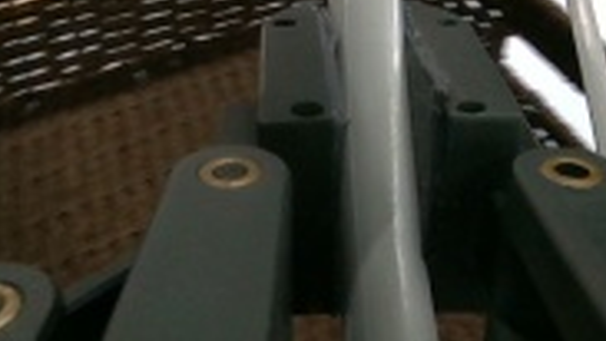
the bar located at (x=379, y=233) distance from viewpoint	8.6 cm
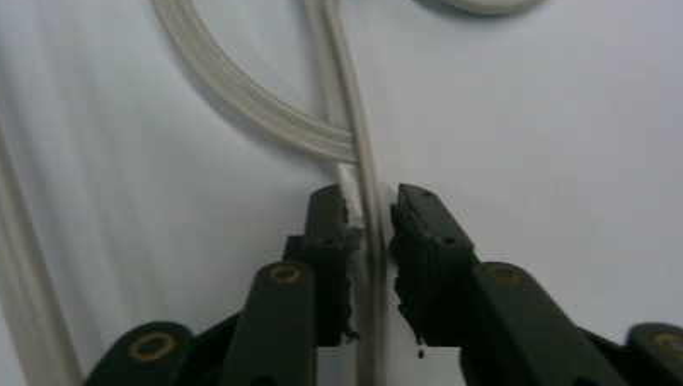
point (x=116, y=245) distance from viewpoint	10.8 cm
